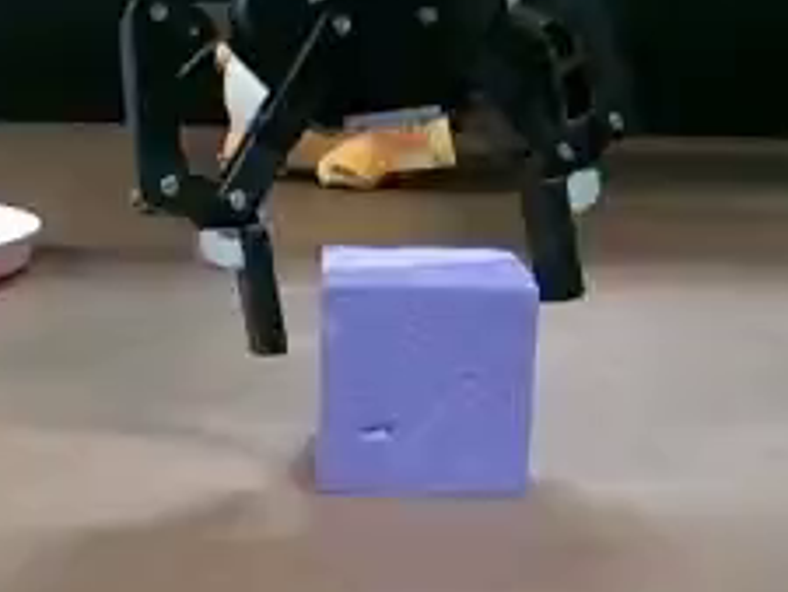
teleop here, will the purple block fit between the pads at 3 cm open? Return a boolean.
=> False
